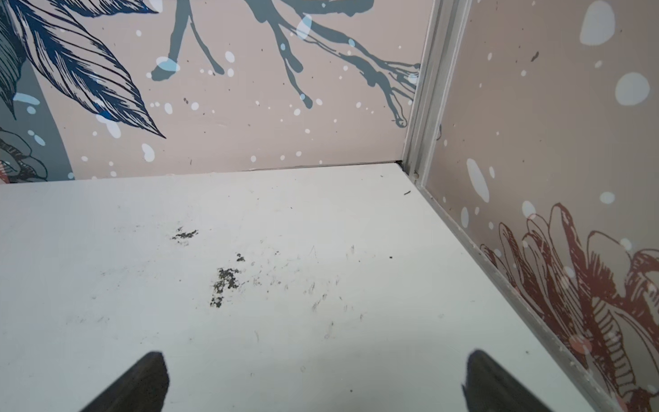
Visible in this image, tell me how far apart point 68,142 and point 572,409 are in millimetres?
646

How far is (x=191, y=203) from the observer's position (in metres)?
0.41

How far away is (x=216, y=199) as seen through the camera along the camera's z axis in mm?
418

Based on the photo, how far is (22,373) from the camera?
22.7cm

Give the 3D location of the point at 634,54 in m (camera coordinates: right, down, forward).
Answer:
(0.233, -0.109, 0.238)

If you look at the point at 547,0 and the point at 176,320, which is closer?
the point at 176,320

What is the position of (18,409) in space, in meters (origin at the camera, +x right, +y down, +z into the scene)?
(-0.220, 0.134, 0.209)

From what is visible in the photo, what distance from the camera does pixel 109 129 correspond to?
43.5 cm

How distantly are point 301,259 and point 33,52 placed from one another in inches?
16.95

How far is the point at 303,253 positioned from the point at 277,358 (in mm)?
118

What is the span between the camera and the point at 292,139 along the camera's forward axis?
1.683ft

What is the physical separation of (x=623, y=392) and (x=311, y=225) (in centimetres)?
32.7

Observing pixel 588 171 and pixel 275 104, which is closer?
pixel 588 171

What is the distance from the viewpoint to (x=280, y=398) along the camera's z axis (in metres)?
0.23

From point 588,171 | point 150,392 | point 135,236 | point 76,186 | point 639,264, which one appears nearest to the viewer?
point 150,392

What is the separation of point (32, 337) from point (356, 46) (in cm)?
48.9

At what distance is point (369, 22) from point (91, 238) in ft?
1.49

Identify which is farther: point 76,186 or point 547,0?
point 76,186

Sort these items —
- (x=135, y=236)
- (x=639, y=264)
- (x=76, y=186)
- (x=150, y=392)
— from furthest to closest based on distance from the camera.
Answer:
1. (x=76, y=186)
2. (x=135, y=236)
3. (x=639, y=264)
4. (x=150, y=392)

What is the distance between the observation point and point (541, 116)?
12.68 inches

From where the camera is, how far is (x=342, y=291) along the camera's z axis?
0.31 meters

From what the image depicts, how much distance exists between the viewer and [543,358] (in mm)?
274

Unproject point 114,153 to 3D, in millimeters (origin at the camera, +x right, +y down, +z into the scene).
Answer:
(-336, -77, 453)
